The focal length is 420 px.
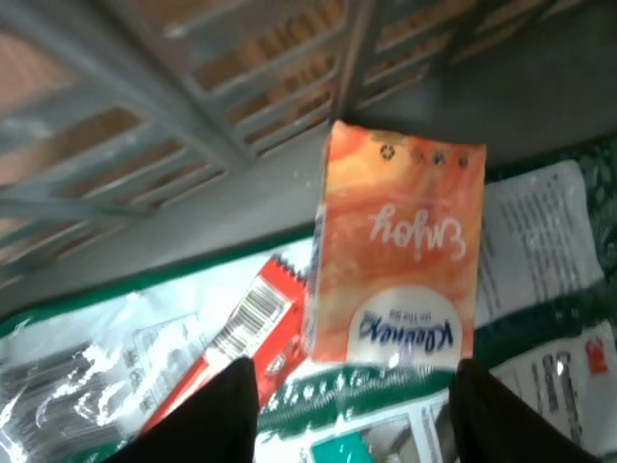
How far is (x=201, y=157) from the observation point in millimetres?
103

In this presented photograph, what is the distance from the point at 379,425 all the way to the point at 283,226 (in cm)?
8.4

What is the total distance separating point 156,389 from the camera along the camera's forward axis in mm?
153

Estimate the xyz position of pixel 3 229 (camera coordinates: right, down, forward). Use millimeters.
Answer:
(-59, 0, 87)

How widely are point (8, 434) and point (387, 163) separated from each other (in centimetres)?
15.8

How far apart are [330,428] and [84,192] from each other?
12.0 centimetres

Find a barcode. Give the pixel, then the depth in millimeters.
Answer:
[251,320], 148 millimeters

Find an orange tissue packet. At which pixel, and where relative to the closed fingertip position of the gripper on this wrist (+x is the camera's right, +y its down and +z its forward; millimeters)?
[400,245], offset (19, -30, 28)

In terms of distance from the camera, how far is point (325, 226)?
4.89 inches

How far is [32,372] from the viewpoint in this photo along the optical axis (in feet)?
0.495

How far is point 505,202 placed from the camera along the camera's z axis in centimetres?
15.6

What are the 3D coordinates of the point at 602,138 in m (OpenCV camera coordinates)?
(0.120, -0.038, 0.159)

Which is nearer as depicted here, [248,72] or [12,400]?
[248,72]

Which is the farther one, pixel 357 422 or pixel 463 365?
pixel 357 422

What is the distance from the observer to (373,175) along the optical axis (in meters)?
0.125

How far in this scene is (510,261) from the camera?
0.155m

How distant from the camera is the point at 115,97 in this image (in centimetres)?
5.6

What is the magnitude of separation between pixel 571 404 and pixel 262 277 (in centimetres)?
13.9
